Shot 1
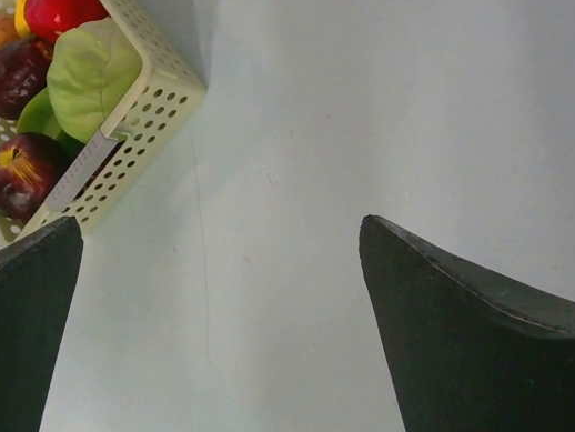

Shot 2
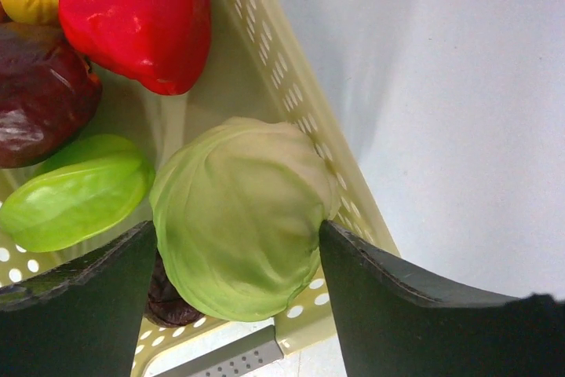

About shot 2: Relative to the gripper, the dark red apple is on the left.
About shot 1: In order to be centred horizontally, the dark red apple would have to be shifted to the right.
